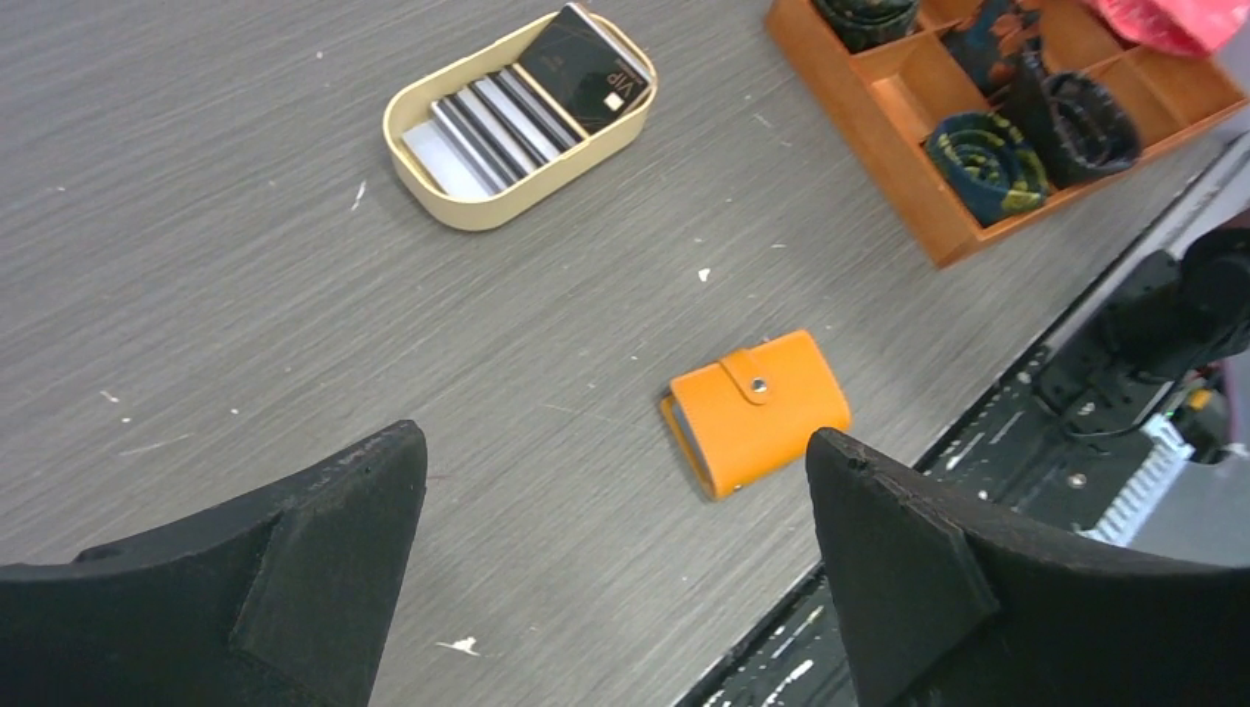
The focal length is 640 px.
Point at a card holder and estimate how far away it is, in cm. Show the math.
Pixel: (743, 408)
Opposite edges: (727, 356), (784, 464)
Size in the image = sqrt((784 - 727)^2 + (464 - 356)^2) = 122 px
Real size: about 7.6 cm
Distance from the camera = focal length * real size / size in the image = 640 * 7.6 / 122 = 39.9 cm
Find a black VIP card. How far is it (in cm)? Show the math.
Pixel: (596, 80)
Opposite edges: (555, 101), (615, 39)
Size in the image = sqrt((615 - 555)^2 + (101 - 39)^2) = 86 px
Real size: about 5.8 cm
Distance from the camera = focal length * real size / size in the image = 640 * 5.8 / 86 = 43.2 cm
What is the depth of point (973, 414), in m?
0.46
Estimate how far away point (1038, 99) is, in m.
0.44
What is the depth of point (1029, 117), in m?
0.45
